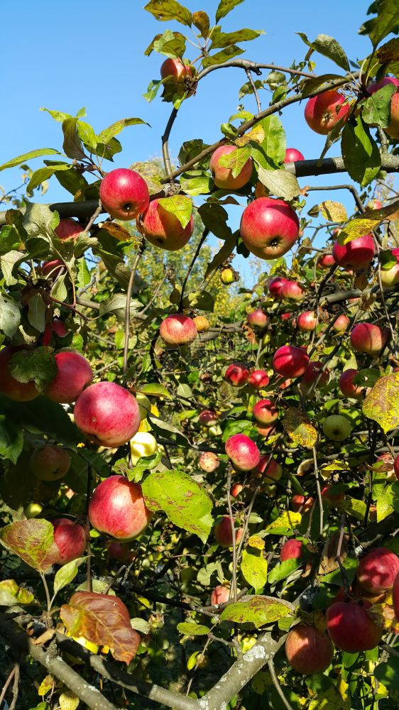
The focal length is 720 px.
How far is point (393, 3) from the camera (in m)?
0.706
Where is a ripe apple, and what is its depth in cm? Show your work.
Location: (107, 414)
Endpoints: (82, 392), (133, 435)
Size in the image = sqrt((133 - 82)^2 + (435 - 392)^2) = 67 px
Physical size ≈ 7.2 cm
Depth = focal length * physical size / size in the image = 720 * 7.2 / 67 = 77.4 cm
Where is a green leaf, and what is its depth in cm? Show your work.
Location: (256, 610)
Endpoints: (220, 615), (293, 607)
Size in the image = sqrt((293 - 220)^2 + (615 - 607)^2) = 73 px
Physical size ≈ 8.1 cm
Depth = focal length * physical size / size in the image = 720 * 8.1 / 73 = 79.9 cm
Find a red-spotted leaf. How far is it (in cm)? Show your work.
Location: (101, 623)
Endpoints: (69, 600), (137, 648)
Size in the image = sqrt((137 - 69)^2 + (648 - 600)^2) = 83 px
Physical size ≈ 7.6 cm
Depth = focal length * physical size / size in the image = 720 * 7.6 / 83 = 65.9 cm
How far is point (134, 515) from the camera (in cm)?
78.3
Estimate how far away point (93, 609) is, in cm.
67.0
